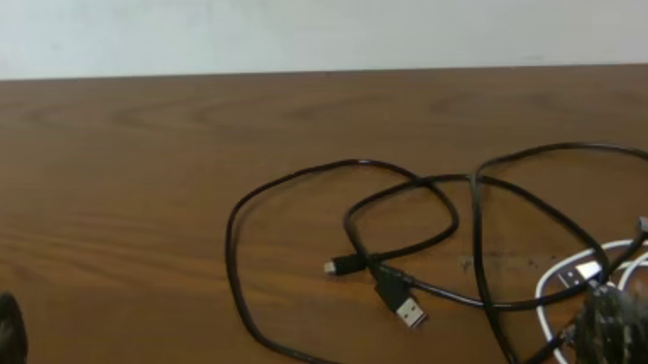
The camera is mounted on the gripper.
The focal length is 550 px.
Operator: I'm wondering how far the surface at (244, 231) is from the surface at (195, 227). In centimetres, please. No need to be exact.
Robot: 4
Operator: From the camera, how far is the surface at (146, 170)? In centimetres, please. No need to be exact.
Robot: 49
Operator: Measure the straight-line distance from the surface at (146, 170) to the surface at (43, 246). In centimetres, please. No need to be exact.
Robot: 11
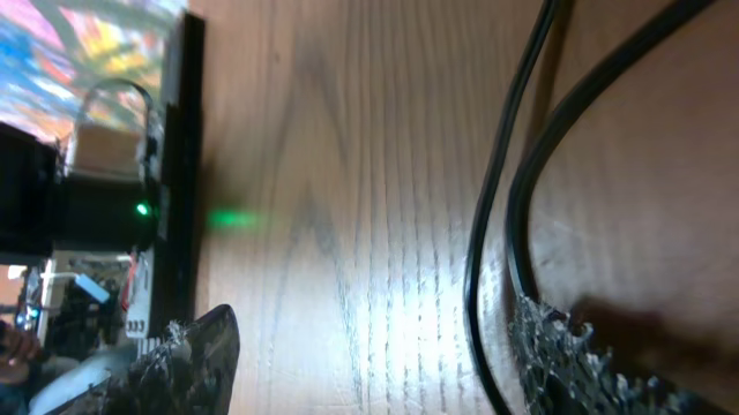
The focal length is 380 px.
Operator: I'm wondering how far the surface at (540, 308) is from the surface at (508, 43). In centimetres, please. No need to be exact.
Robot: 9
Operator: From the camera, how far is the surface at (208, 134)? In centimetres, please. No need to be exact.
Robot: 32
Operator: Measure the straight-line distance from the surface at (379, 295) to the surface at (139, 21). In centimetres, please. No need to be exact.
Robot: 100
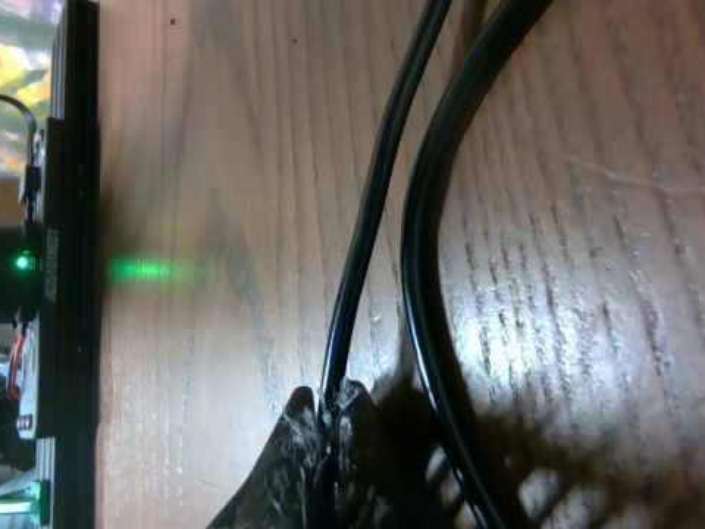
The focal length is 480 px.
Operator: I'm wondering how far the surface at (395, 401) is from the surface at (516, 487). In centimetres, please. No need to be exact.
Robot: 3
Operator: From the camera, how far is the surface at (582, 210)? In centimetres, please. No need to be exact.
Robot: 7
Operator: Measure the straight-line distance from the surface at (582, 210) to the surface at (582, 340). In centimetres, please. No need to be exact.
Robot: 2
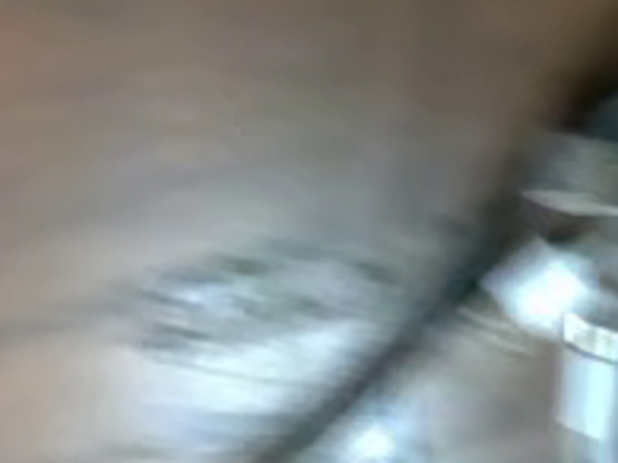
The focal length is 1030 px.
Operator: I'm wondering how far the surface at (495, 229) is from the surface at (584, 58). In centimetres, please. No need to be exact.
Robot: 3
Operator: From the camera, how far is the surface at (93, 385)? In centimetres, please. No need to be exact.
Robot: 21
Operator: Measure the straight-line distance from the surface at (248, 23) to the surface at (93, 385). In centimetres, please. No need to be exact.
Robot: 8
